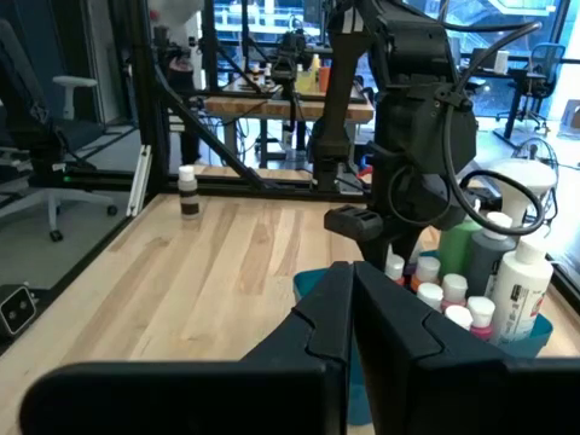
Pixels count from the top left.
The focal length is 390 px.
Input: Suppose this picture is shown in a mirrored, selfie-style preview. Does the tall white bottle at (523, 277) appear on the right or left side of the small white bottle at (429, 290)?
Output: left
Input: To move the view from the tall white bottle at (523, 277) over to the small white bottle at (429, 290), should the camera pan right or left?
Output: left
